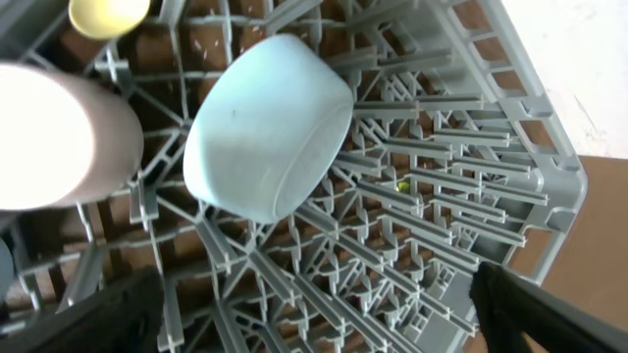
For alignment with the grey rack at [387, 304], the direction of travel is right.
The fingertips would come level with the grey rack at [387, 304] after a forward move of 0.195 m.
